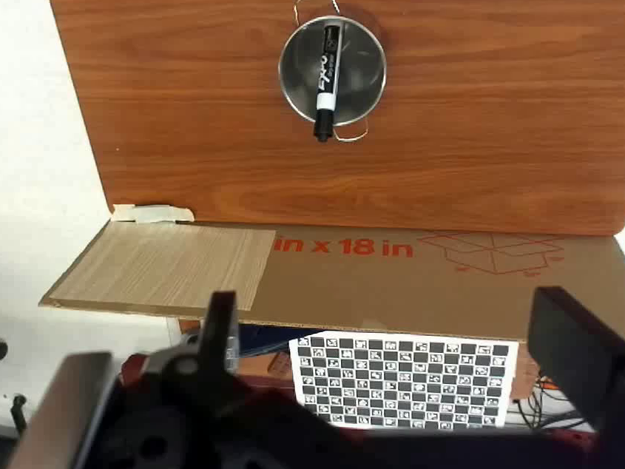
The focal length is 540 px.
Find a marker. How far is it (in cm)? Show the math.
Location: (333, 28)
Edge pixels: (323, 141), (333, 21)
Apparent span = √((333 - 323)² + (141 - 21)²) = 120 px
True span ≈ 10.8 cm
Depth = focal length · true span / apparent span = 540 · 10.8 / 120 = 48.6 cm
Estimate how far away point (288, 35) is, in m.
0.528
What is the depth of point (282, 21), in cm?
52.1
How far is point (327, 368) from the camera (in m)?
0.718
